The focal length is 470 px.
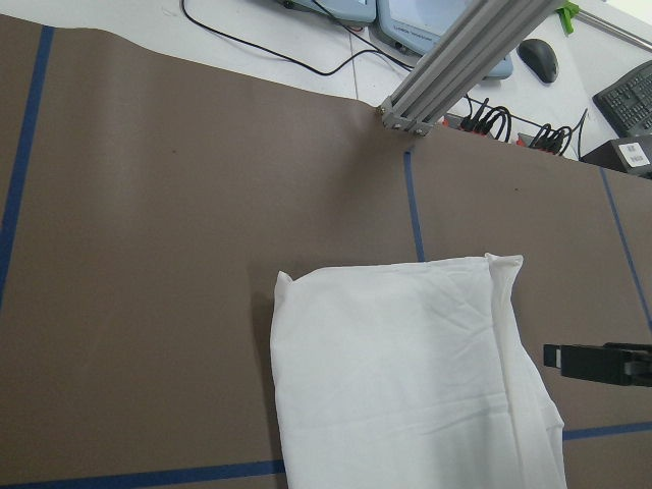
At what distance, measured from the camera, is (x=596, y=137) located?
3.374ft

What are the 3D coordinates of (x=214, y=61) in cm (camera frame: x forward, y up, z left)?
(64.6, 25.3, 15.3)

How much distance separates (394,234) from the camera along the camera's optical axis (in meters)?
0.54

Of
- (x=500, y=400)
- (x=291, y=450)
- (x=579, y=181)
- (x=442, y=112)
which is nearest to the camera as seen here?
(x=291, y=450)

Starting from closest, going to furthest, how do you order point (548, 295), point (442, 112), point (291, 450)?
point (291, 450) → point (442, 112) → point (548, 295)

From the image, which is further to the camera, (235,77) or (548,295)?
(548,295)

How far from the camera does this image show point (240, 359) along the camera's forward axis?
0.41 metres

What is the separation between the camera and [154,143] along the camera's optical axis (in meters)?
0.45

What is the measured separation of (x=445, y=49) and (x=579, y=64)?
823 millimetres

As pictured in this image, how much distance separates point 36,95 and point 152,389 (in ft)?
0.91

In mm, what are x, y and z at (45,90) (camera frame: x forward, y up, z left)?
(421, 140, 251)

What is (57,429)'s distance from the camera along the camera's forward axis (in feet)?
1.09

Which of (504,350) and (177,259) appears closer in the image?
(177,259)

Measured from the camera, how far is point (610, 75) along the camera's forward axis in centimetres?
117.2

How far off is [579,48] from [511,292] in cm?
87.3

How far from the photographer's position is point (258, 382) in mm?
408

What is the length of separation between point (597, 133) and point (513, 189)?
0.53 m

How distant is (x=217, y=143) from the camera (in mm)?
479

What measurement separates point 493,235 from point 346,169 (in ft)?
0.71

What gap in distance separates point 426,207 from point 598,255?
30.5cm

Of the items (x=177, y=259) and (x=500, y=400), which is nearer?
(x=177, y=259)

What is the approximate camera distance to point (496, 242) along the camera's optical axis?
1.989 ft

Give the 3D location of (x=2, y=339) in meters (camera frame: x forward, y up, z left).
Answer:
(0.338, -0.066, 0.232)
